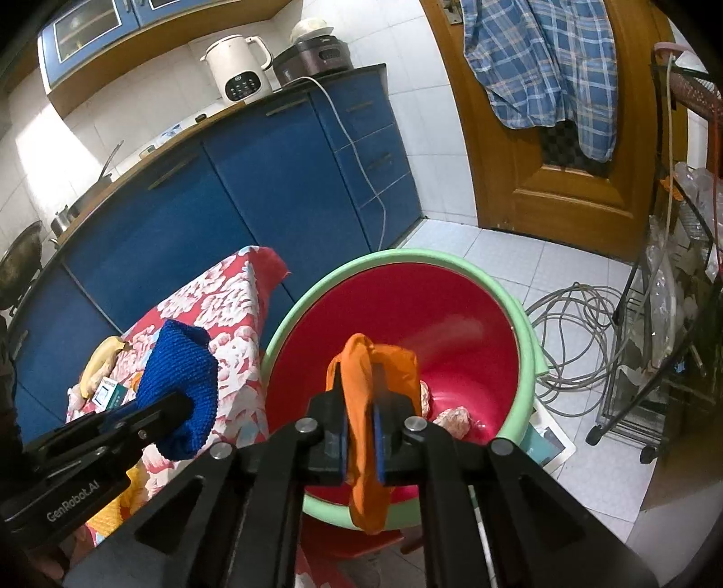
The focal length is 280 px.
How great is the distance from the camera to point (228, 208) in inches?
26.07

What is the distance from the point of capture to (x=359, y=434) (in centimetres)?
8.3

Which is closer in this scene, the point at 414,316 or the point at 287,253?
the point at 414,316

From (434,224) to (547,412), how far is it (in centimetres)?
109.2

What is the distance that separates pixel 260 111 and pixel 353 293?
0.670 m

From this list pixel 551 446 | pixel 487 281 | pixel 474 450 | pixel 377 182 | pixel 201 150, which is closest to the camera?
pixel 474 450

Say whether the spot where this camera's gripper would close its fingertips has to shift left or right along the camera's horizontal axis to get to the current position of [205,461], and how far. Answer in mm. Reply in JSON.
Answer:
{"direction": "left", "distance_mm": 44}

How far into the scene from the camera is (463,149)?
36.52 inches

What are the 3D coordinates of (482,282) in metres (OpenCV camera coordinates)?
(0.103, -0.014, 0.216)

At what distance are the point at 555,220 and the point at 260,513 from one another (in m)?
1.162

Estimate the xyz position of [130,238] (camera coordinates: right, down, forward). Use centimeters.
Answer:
(-55.4, -14.9, 48.8)

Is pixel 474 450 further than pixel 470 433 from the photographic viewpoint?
No

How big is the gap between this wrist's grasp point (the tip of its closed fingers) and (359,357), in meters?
0.027

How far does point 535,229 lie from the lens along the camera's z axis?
93.3cm

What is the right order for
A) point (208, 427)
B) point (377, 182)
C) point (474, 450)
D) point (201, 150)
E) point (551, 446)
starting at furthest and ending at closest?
point (377, 182)
point (201, 150)
point (551, 446)
point (208, 427)
point (474, 450)

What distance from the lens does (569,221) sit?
2.615 feet

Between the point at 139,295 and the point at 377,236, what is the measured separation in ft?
2.923

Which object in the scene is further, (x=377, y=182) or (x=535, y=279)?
(x=377, y=182)

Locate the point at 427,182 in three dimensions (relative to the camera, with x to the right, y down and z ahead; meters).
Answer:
(0.308, -0.531, 1.162)

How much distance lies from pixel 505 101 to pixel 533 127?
129 millimetres

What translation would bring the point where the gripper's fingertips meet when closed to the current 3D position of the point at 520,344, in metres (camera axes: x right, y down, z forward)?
(0.108, -0.006, 0.035)

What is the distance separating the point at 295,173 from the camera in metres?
0.773

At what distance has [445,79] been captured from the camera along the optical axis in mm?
735

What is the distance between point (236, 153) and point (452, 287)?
2.215 feet

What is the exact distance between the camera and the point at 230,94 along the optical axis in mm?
637

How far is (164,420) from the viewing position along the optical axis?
0.109 meters

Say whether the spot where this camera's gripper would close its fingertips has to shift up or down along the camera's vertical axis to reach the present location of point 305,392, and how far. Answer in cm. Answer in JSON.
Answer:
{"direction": "down", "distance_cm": 7.1}
